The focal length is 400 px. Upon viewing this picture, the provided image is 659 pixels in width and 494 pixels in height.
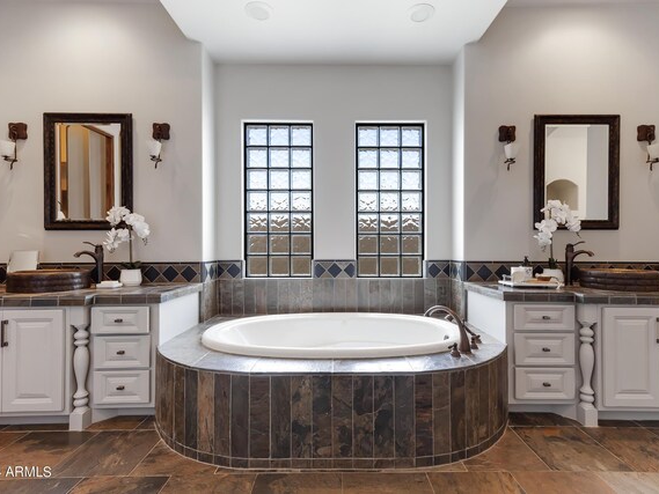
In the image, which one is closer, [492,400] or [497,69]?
[492,400]

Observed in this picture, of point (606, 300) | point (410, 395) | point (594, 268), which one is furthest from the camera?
point (594, 268)

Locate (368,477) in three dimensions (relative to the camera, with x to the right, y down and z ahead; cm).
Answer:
(18, 106, 186)

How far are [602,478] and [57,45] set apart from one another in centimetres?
438

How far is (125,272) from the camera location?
2.93 meters

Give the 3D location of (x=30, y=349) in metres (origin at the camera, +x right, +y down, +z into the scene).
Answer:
(-1.73, 0.60, 2.39)

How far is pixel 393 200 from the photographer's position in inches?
137

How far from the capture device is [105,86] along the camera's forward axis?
3.10 m

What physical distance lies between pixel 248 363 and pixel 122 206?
5.87 ft

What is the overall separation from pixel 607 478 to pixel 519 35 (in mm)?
2969

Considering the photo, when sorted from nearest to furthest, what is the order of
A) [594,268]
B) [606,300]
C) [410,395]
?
1. [410,395]
2. [606,300]
3. [594,268]

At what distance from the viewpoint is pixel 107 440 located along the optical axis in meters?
2.28

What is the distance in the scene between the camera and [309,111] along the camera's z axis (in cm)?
337

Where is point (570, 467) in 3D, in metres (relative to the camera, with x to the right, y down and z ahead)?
(1.17, 1.07, 1.93)

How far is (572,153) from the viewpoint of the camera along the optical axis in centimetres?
303

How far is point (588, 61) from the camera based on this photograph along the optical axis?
3038 mm

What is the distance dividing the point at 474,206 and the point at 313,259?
1351mm

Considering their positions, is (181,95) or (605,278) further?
(181,95)

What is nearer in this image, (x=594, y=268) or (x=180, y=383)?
(x=180, y=383)

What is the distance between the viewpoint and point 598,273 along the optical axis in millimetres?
2637

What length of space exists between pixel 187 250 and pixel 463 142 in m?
2.27

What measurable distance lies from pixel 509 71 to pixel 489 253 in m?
1.41

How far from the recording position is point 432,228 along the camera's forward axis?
337 cm
